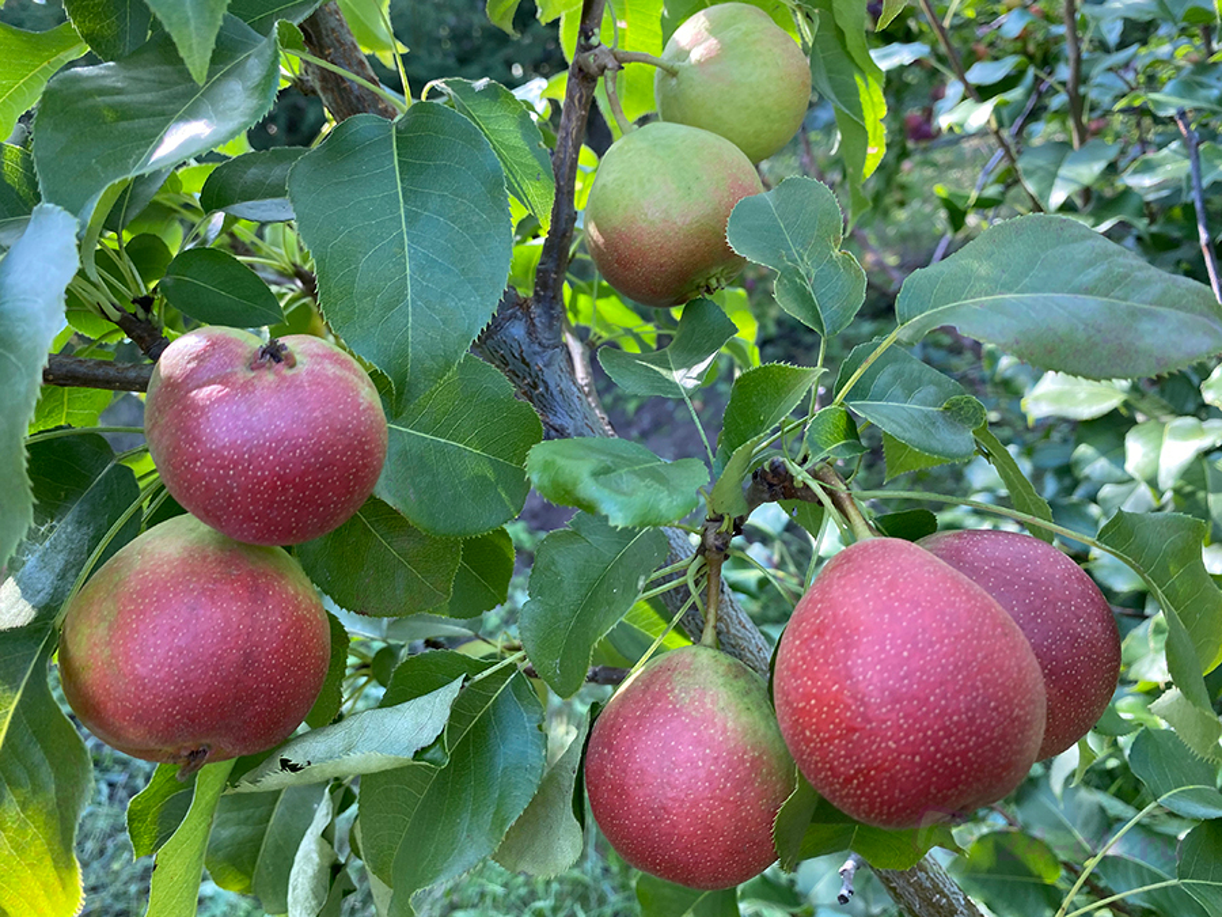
Operator: Please tell me the depth of the pear stem at x=712, y=601 as seen from the camera. Give it in inches. Roughly is fine.
Robot: 17 inches or so.
Operator: Which sits closer to the camera, the ripe red pear at x=906, y=688 or the green leaf at x=403, y=237, in this frame?
Robot: Pretty sure it's the ripe red pear.
Operator: the depth at the point at x=159, y=56? Give it in inches. Roughly is fine.
Robot: Maybe 15 inches.
Operator: Work out how far the point at x=425, y=201 is from the camera's viewpoint. Give it in inches. Roughly is fine.
Robot: That's 16 inches.
Operator: I'd like to know which is nearer the camera: the point at x=672, y=98 or the point at x=177, y=368.
Robot: I'd say the point at x=177, y=368.
Operator: Please estimate how far the green leaf at x=403, y=237 lies from the point at x=672, y=98. Give it in inches. Roughly is fine.
Robot: Straight line: 7 inches.
